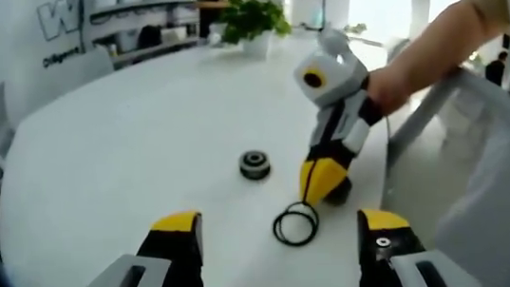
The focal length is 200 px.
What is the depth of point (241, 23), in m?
0.81
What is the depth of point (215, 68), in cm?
72.5
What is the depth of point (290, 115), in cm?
41.5
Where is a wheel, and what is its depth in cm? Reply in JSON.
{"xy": [255, 163], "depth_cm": 25.6}
